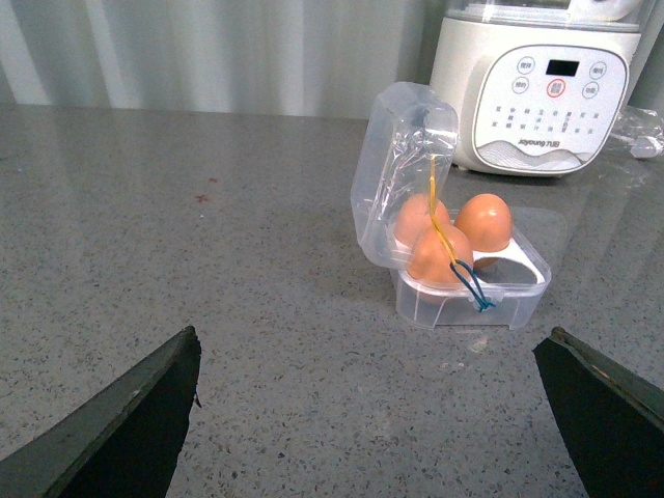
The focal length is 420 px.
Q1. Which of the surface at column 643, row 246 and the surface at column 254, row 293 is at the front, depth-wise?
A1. the surface at column 254, row 293

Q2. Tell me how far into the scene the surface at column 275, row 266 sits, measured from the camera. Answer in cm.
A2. 32.1 cm

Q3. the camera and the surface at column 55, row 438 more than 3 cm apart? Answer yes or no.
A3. yes

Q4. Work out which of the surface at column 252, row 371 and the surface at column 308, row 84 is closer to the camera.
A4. the surface at column 252, row 371

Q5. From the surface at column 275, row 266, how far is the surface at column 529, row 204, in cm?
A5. 29.8 cm

